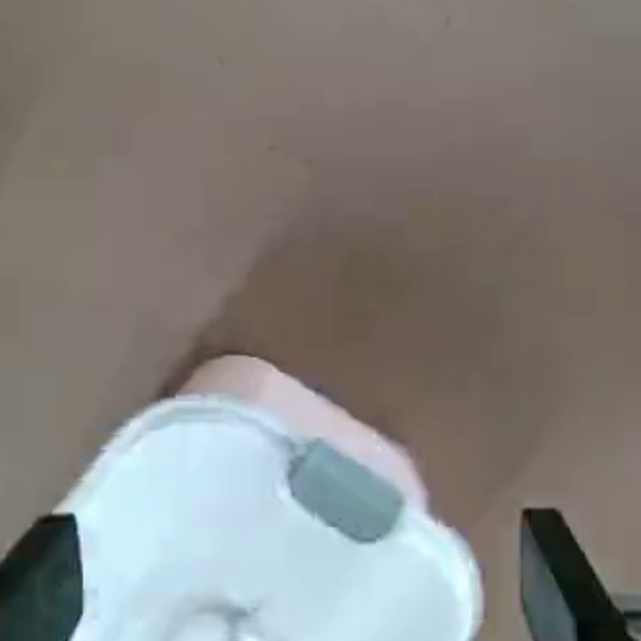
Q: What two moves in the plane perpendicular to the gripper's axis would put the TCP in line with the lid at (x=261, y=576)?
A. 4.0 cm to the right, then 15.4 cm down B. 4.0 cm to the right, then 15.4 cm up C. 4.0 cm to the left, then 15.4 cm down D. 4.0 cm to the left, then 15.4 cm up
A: C
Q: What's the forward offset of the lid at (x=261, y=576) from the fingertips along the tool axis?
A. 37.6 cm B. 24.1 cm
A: B
